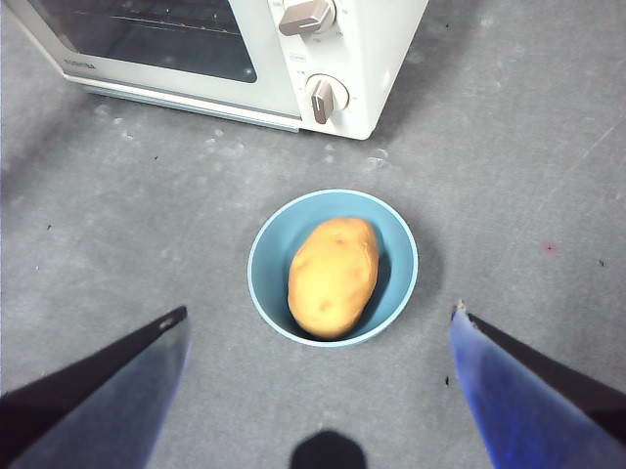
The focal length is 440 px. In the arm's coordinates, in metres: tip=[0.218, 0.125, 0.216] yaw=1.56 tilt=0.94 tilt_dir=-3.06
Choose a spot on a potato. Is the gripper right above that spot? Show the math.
Potato: at (334, 277)
Spot straight below the gripper: (355, 427)
Gap right in the image ≈ -0.009 m
Gap up in the image ≈ 0.084 m
Image right, in the arm's axes = (cos(yaw), sin(yaw)) = (cos(1.56), sin(1.56)) = (0.011, 1.000)
Image up, in the arm's axes = (-sin(yaw), cos(yaw)) = (-1.000, 0.011)
Move = gap right × image right + gap up × image up = -0.009 × (0.011, 1.000) + 0.084 × (-1.000, 0.011) = (-0.084, -0.008) m
New position = tip + move = (0.218, 0.125) + (-0.084, -0.008) = (0.134, 0.117) m
Distance to move = √((-0.084)² + (-0.008)²) = 0.084 m
Lined up (within 0.02 m)? 0.084 ≥ 0.02, so no
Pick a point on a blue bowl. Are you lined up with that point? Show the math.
Blue bowl: at (268, 256)
Spot straight below the gripper: (355, 427)
Gap right in the image ≈ -0.060 m
Gap up in the image ≈ 0.114 m
Image right, in the arm's axes = (cos(yaw), sin(yaw)) = (cos(1.56), sin(1.56)) = (0.011, 1.000)
Image up, in the arm's axes = (-sin(yaw), cos(yaw)) = (-1.000, 0.011)
Move = gap right × image right + gap up × image up = -0.060 × (0.011, 1.000) + 0.114 × (-1.000, 0.011) = (-0.115, -0.059) m
New position = tip + move = (0.218, 0.125) + (-0.115, -0.059) = (0.103, 0.066) m
Distance to move = √((-0.115)² + (-0.059)²) = 0.129 m
Lined up (within 0.02 m)? 0.129 ≥ 0.02, so no
